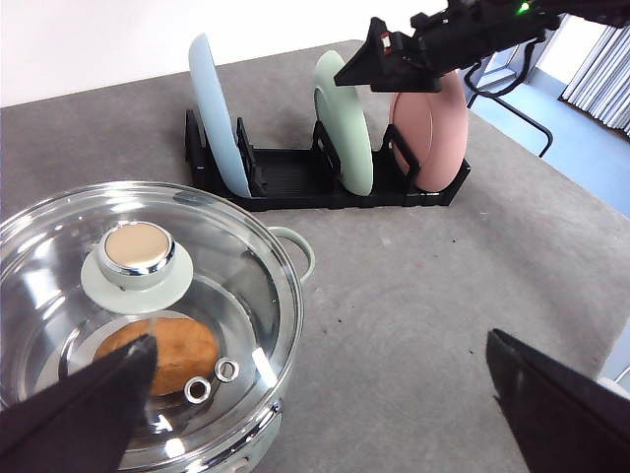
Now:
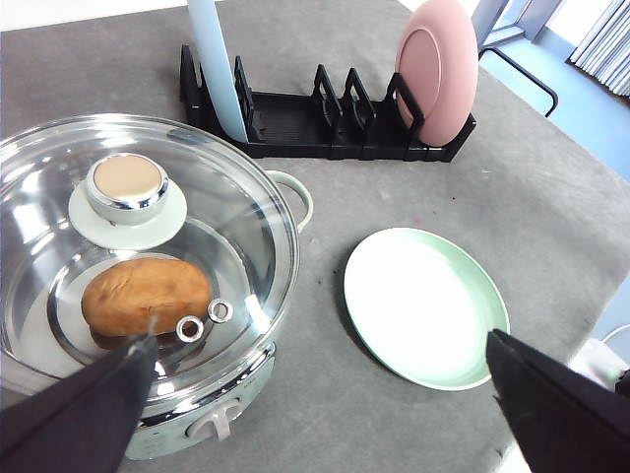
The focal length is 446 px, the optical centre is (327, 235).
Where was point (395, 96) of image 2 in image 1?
[391, 145]
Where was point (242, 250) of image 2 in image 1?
[248, 305]
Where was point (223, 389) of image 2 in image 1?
[232, 449]
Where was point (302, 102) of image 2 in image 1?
[302, 156]
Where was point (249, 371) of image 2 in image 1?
[258, 429]
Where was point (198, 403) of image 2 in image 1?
[207, 464]
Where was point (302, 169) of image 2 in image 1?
[304, 220]
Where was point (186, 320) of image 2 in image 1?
[194, 381]
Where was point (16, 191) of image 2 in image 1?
[28, 260]
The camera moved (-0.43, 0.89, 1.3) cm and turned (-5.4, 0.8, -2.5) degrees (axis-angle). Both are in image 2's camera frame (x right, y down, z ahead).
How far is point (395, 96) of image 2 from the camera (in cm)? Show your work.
In image 1: (391, 145)
Lens distortion: small
With the camera's turn undone = (391, 145) rotated by (5.4, -0.8, 2.5) degrees = (391, 103)
Shift in y = 103 − 96 = 7 px, too small to triangulate
Depth ≈ 70.9 cm
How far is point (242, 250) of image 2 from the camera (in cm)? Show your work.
In image 1: (248, 305)
Lens distortion: small
With the camera's turn undone = (248, 305) rotated by (5.4, -0.8, 2.5) degrees = (240, 259)
Shift in y = 259 − 250 = 9 px, too small to triangulate
Depth ≈ 44.2 cm
